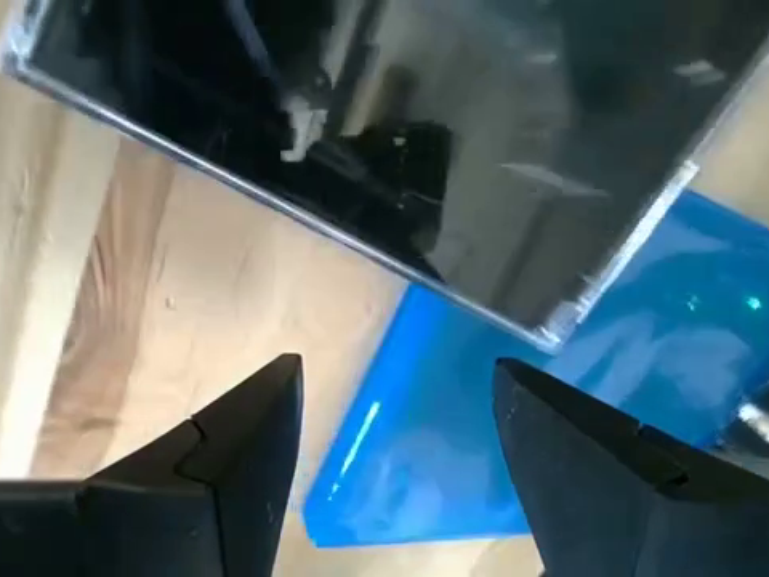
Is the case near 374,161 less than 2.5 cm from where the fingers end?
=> Nope
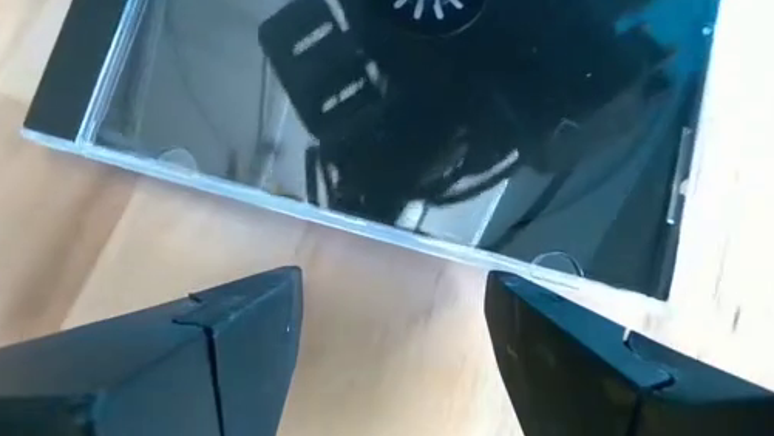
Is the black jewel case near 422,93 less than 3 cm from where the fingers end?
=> Nope
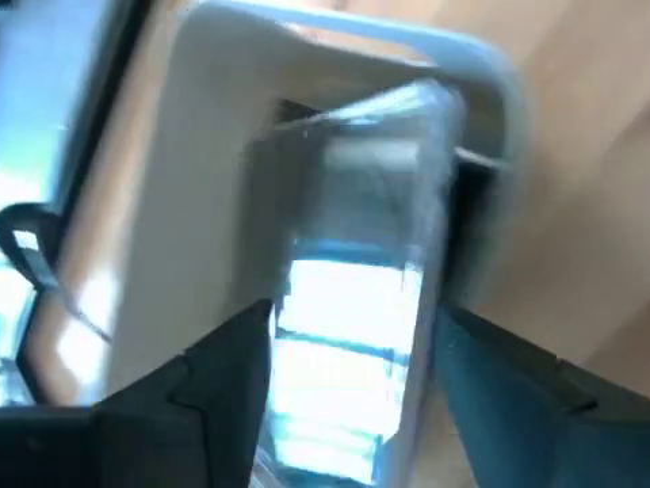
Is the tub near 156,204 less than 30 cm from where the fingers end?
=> Yep
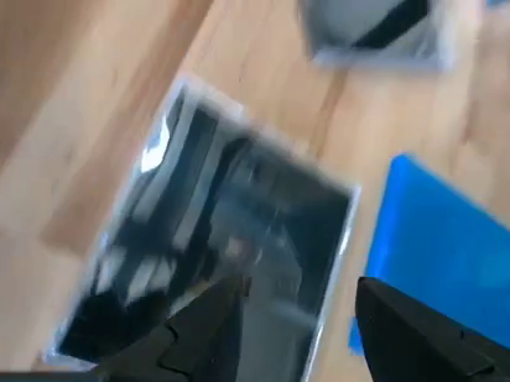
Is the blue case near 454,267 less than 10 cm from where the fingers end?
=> Nope
